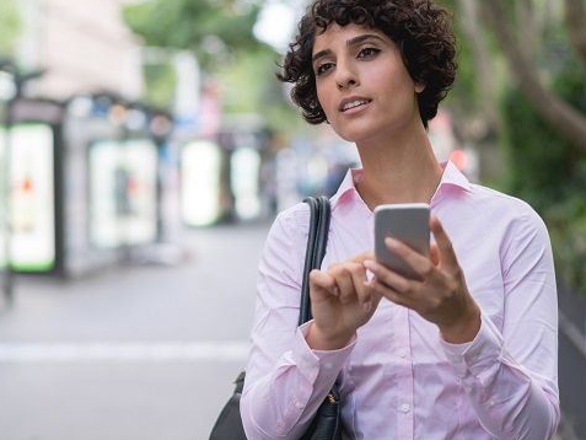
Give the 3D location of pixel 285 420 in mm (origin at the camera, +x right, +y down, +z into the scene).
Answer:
(-11, 293, 2114)

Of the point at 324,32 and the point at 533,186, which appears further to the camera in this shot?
the point at 533,186

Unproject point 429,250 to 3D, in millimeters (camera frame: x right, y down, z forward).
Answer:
(171, 38, 1820)

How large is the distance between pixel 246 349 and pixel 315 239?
32.0ft

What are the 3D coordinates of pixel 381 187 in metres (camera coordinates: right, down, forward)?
(0.14, -0.05, 2.28)

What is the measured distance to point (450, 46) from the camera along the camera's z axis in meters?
2.33

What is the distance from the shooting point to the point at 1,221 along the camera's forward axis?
1626 cm

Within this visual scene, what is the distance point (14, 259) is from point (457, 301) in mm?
17466

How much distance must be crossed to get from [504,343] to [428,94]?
488 millimetres

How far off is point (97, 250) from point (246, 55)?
1518cm

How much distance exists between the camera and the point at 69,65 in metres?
73.9

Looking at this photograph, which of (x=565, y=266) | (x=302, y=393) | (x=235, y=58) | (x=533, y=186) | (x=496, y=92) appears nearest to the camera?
(x=302, y=393)

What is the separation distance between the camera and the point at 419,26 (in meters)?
2.25

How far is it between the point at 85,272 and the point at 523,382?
1895 cm

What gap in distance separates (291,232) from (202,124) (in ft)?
249

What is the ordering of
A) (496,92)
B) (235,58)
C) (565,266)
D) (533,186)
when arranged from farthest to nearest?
(235,58), (496,92), (533,186), (565,266)

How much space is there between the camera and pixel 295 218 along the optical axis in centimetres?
226

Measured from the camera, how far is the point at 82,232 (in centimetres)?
2374

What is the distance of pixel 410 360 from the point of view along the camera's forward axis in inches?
85.3

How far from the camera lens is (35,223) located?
18.6 m

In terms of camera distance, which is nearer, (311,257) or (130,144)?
(311,257)

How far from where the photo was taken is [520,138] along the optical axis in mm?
17444

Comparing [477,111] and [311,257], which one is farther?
[477,111]
